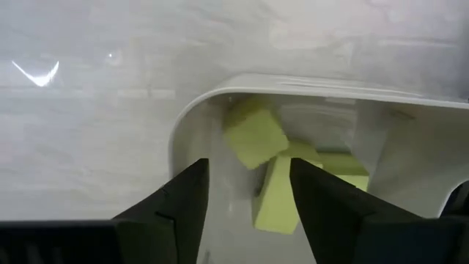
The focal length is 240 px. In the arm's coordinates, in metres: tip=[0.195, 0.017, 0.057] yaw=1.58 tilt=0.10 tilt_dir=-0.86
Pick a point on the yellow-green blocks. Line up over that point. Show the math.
Yellow-green blocks: at (267, 155)
Where the gripper would land: (255, 138)
Error right in the image ≈ 0.008 m
Error up in the image ≈ -0.010 m
Image right, in the arm's axes = (cos(yaw), sin(yaw)) = (cos(1.58), sin(1.58)) = (-0.009, 1.000)
Image up, in the arm's axes = (-sin(yaw), cos(yaw)) = (-1.000, -0.009)
Move = error right × image right + error up × image up = 0.008 × (-0.009, 1.000) + (-0.010) × (-1.000, -0.009) = (0.010, 0.008) m
New position = tip + move = (0.195, 0.017) + (0.010, 0.008) = (0.205, 0.025) m
Length of the move = √(0.010² + 0.008²) = 0.013 m
Already lined up (within 0.02 m)? 0.013 < 0.02, so yes
